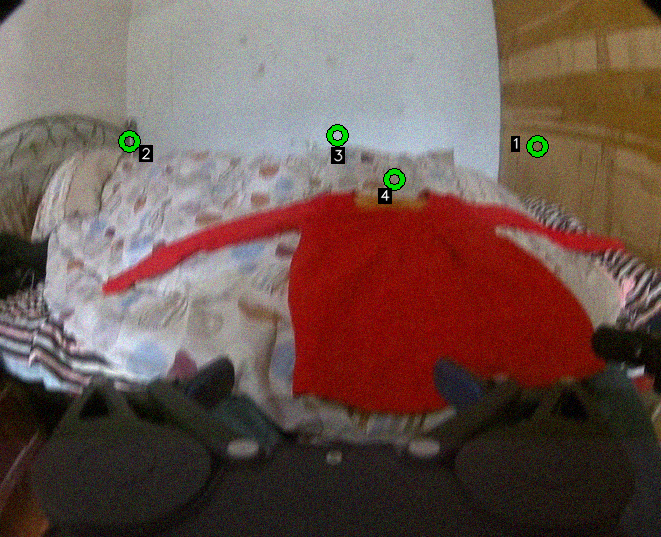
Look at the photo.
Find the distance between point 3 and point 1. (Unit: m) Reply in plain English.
Roughly 1.063 meters.
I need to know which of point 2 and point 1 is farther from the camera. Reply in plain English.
My answer is point 2.
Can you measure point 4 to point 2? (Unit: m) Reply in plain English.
It comes to 1.818 meters.
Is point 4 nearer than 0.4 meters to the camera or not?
no
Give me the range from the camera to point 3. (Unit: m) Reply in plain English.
About 1.582 meters.
